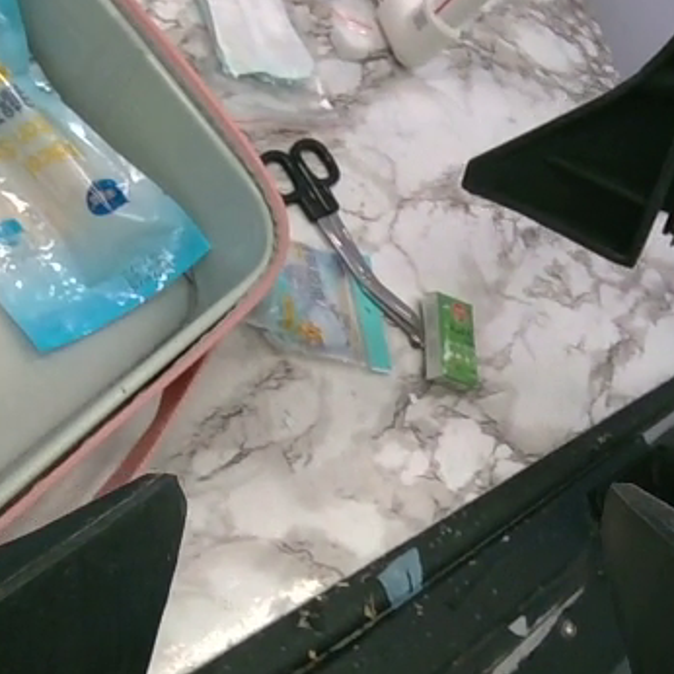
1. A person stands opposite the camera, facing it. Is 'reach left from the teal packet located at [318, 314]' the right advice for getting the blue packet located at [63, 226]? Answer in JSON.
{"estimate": "no"}
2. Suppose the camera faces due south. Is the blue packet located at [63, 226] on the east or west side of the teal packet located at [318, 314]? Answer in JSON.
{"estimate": "east"}
